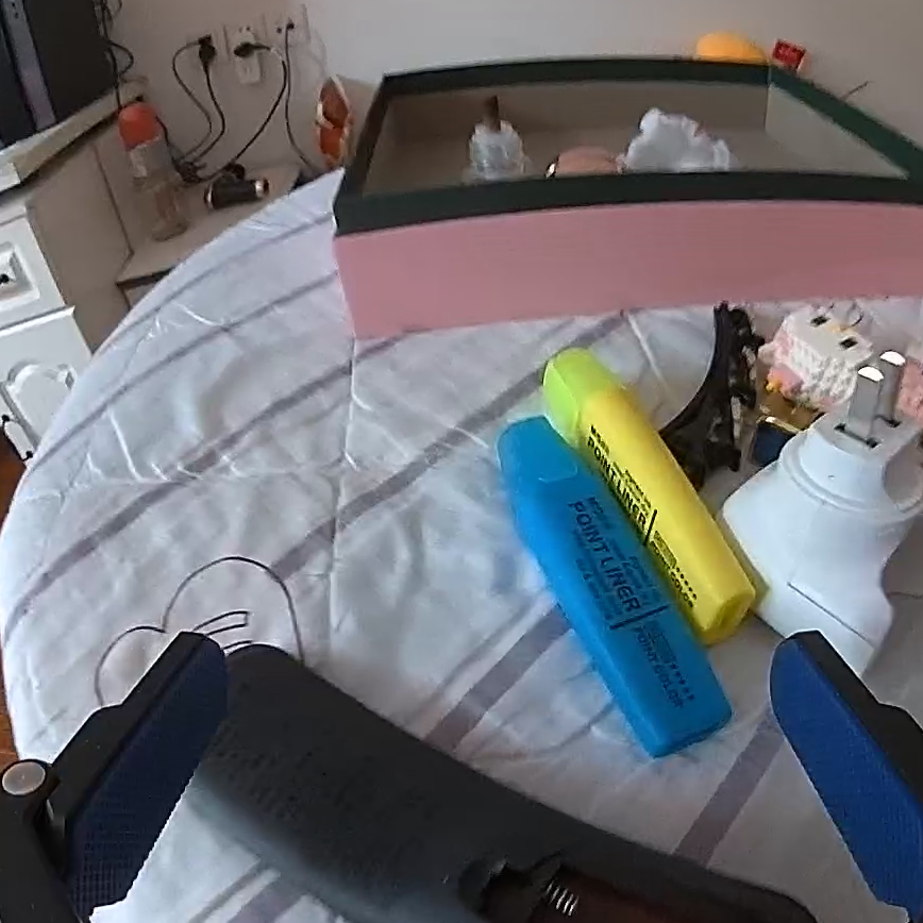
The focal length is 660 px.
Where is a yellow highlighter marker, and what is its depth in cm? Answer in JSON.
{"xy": [647, 492], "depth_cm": 15.9}
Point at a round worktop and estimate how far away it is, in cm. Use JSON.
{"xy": [255, 471], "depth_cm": 20.1}
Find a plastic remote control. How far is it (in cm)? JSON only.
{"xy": [479, 865], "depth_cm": 10.2}
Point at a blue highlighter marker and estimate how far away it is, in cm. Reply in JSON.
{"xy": [609, 588], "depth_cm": 14.6}
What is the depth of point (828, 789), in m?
0.079
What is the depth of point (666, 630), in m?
0.137
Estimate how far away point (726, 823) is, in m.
0.114
